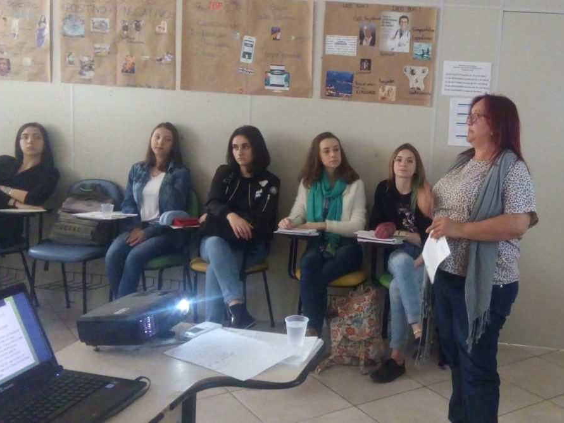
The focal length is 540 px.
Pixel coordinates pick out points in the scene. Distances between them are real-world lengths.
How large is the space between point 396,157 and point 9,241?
262 cm

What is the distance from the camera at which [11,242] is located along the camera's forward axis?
143 inches

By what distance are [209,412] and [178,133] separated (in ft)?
6.50

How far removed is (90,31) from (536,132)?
3040 millimetres

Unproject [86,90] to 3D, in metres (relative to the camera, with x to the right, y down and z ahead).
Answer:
(-1.38, -0.85, 3.81)

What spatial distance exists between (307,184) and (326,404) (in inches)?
55.7

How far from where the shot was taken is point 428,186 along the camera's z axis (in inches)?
93.4

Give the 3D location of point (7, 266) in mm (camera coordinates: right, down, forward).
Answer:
(-2068, 417, 4071)

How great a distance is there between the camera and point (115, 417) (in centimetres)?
109

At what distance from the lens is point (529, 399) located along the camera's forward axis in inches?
107

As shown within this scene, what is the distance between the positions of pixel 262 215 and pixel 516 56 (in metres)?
1.87

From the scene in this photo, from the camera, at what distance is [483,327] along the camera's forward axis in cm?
186

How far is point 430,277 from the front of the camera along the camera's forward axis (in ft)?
6.72

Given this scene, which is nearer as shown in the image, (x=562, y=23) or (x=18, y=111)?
(x=562, y=23)

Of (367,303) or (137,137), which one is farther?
(137,137)

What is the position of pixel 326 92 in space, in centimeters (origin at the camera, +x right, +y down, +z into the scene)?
(30, -79, 358)

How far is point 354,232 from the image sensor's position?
3.26 meters

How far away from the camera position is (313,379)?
113 inches

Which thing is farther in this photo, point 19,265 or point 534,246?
point 19,265

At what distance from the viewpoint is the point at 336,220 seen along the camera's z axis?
11.1 feet

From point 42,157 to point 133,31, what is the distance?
1092 millimetres
